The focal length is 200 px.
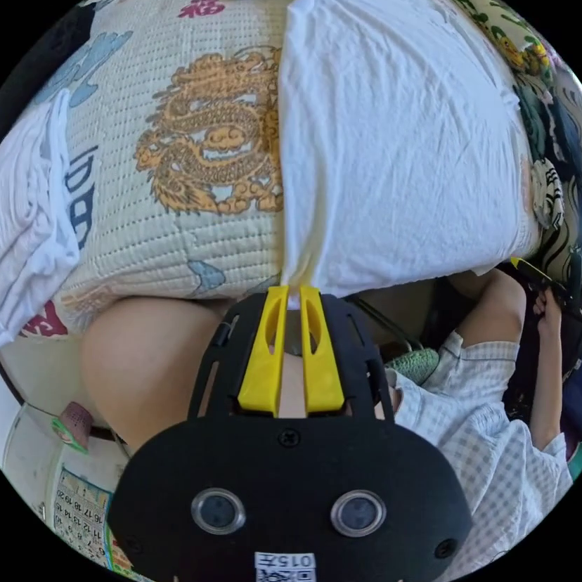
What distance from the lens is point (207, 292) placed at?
0.16 meters

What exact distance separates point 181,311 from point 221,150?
0.13m

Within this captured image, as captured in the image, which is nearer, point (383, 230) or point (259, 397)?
point (259, 397)

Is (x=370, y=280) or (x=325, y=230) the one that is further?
(x=370, y=280)

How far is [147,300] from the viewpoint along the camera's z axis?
13.9 centimetres

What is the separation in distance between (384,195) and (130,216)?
0.20 metres

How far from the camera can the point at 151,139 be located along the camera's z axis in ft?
0.31

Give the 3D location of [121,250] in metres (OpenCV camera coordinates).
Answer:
(-0.110, -0.025, 0.099)

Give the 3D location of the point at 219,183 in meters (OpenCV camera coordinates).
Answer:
(-0.046, -0.068, 0.110)

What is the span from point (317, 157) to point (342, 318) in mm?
115

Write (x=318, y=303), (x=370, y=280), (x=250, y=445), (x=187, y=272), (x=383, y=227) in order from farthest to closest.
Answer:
1. (x=370, y=280)
2. (x=383, y=227)
3. (x=187, y=272)
4. (x=318, y=303)
5. (x=250, y=445)

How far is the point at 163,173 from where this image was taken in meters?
0.10

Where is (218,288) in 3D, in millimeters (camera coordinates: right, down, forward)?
(-60, -2, 159)

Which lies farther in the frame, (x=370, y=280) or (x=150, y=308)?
(x=370, y=280)

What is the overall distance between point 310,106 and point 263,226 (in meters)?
0.10

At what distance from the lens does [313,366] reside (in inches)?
2.93

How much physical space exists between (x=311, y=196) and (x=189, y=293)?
0.12 metres

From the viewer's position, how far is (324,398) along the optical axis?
0.06 meters

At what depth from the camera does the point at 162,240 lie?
10.9cm

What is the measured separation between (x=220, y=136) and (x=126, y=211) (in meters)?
0.08

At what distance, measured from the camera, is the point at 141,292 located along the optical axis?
133 millimetres

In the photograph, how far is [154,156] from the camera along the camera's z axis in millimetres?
96

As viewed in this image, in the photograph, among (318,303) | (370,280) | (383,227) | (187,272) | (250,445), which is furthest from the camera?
(370,280)
